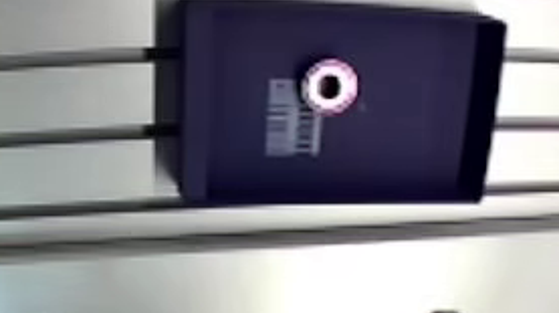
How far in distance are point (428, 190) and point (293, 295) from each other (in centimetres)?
12.0

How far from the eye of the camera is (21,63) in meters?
0.457

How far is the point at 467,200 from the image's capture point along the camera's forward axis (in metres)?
0.529

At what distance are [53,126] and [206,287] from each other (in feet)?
0.497

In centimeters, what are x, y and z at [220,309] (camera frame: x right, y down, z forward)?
(-4.0, 10.6, 53.0)

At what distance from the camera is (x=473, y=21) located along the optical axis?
483 millimetres

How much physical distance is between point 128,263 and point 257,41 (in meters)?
0.168

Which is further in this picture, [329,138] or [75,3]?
[329,138]

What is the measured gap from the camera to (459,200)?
530 millimetres

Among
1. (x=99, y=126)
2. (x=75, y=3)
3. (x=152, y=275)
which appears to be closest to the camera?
(x=75, y=3)

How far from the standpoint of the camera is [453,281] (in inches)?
22.43

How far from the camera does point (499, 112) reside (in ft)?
1.782

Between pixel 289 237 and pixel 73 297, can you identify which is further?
pixel 289 237

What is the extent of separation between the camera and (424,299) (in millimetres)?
570

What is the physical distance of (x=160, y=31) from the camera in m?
0.467

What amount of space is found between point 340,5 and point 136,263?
0.702 feet

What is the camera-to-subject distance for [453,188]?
0.540 m

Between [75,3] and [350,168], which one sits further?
[350,168]

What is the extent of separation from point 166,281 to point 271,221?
0.269 ft

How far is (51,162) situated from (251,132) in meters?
0.128

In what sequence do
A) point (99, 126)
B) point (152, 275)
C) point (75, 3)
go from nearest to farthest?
point (75, 3) < point (99, 126) < point (152, 275)

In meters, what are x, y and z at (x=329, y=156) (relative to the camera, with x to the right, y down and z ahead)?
(0.033, 0.000, 0.514)

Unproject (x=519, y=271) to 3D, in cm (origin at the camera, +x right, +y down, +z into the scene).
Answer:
(19.0, 8.4, 58.2)
